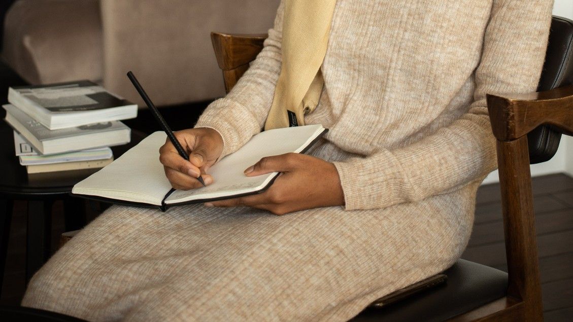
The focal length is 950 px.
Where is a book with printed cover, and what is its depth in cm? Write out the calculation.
Pixel: (71, 104)
Opposite edges: (8, 100), (136, 109)
Apparent size = √((136 − 8)² + (109 − 100)²) = 128 px
Actual size ≈ 17.2 cm
Distance = focal length × actual size / apparent size = 950 × 17.2 / 128 = 127.7 cm
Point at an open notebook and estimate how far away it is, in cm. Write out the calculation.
Pixel: (226, 173)
Opposite edges: (73, 193), (326, 130)
Apparent size = √((326 − 73)² + (193 − 130)²) = 261 px
Actual size ≈ 27.0 cm
Distance = focal length × actual size / apparent size = 950 × 27.0 / 261 = 98.3 cm
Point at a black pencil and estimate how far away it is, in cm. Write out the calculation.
Pixel: (160, 119)
Opposite edges: (128, 72), (204, 184)
Apparent size = √((204 − 128)² + (184 − 72)²) = 135 px
Actual size ≈ 13.5 cm
Distance = focal length × actual size / apparent size = 950 × 13.5 / 135 = 95.0 cm
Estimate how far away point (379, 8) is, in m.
1.032
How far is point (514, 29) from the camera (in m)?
0.943
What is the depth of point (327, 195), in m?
0.921
